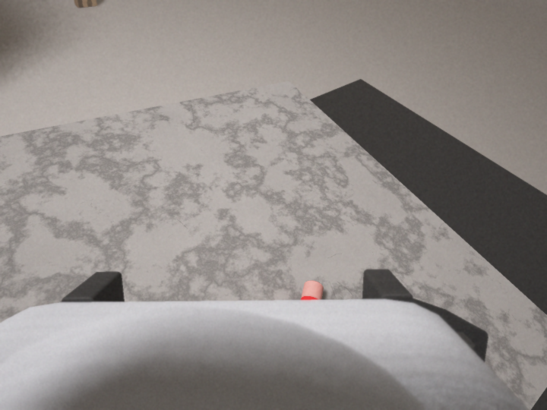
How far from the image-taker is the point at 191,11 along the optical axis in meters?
2.118

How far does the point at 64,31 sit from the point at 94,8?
33.5 cm

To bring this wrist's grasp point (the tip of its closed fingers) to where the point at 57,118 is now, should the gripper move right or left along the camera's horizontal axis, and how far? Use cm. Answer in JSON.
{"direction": "left", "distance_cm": 82.3}

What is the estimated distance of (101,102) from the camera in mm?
1368

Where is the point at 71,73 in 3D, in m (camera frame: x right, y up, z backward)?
(-0.904, 0.591, -1.463)

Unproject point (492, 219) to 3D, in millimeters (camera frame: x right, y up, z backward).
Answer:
(246, -16, -367)

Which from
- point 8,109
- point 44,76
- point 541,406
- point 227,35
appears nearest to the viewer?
point 541,406

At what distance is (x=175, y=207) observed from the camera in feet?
0.981

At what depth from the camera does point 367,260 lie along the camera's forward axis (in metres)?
0.299

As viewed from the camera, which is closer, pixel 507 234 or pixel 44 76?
pixel 507 234

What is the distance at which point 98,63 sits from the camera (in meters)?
1.550

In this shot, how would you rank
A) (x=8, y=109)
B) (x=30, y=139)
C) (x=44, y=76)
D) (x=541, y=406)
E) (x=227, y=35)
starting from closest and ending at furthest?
(x=541, y=406) < (x=30, y=139) < (x=8, y=109) < (x=44, y=76) < (x=227, y=35)

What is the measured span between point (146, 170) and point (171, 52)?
1.662 metres

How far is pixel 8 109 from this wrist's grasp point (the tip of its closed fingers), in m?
1.553

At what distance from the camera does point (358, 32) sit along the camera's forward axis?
7.854ft

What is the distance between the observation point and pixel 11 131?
1177 millimetres

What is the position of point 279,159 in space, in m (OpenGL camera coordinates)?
(0.006, 0.051, -0.367)

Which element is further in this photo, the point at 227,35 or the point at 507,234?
the point at 227,35

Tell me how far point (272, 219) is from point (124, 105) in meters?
1.316

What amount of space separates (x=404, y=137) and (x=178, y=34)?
1.839 meters

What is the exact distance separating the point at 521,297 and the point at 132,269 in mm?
345

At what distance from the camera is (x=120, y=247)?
0.866ft

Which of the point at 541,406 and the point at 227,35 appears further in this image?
the point at 227,35

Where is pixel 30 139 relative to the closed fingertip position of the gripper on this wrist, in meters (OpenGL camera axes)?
(-0.228, 0.096, -0.197)

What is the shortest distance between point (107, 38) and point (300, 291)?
194.3 centimetres

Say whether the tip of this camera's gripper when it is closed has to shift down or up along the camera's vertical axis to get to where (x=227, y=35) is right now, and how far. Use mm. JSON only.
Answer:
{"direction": "up", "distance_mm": 1063}

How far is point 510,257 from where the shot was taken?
334 millimetres
